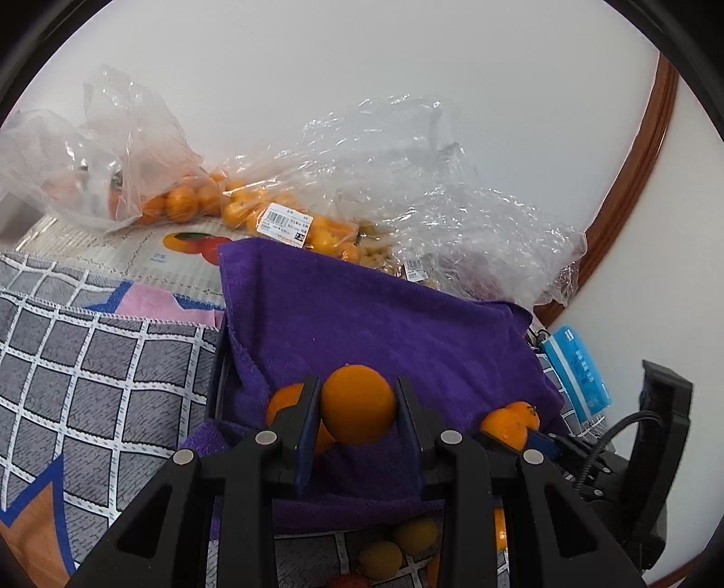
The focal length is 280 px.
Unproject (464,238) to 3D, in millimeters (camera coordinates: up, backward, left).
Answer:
(91, -311, -130)

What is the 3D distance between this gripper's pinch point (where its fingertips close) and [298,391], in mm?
31

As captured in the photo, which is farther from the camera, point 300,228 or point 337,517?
point 300,228

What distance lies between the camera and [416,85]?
0.266 meters

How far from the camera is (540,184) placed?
39.1 cm

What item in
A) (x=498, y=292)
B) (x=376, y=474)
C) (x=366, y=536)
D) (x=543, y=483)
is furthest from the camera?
(x=498, y=292)

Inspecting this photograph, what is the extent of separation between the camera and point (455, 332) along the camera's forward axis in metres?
0.307

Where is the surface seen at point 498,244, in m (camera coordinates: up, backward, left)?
(0.085, -0.304, -0.175)

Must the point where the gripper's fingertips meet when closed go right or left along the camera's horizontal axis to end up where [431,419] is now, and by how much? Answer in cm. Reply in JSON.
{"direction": "right", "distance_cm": 2.5}

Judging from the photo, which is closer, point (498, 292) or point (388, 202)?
point (388, 202)

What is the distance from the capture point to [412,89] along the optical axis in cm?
27.0

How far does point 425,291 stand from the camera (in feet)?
0.940

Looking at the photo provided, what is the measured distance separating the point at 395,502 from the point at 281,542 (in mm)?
63

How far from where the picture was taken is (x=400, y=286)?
27.5cm

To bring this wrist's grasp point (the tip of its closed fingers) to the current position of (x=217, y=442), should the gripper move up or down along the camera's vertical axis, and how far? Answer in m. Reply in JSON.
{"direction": "down", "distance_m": 0.020}

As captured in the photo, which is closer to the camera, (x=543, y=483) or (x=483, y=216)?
(x=543, y=483)

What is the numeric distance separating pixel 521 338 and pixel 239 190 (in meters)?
0.383

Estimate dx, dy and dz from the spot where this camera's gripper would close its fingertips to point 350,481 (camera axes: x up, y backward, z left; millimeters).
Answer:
(-63, -10, 3)

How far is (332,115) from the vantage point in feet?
0.786

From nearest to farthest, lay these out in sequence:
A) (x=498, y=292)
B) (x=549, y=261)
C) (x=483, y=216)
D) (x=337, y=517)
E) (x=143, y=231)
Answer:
(x=337, y=517) → (x=143, y=231) → (x=549, y=261) → (x=483, y=216) → (x=498, y=292)

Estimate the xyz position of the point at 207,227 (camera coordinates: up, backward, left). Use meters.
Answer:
(0.094, -0.262, 0.163)

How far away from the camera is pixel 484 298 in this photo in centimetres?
36.3

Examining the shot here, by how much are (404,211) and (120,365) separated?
0.324 meters

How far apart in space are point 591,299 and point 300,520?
2.392 ft

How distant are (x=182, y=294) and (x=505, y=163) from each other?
1.564ft

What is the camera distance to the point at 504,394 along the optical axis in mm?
264

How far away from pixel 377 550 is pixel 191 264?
25.3 cm
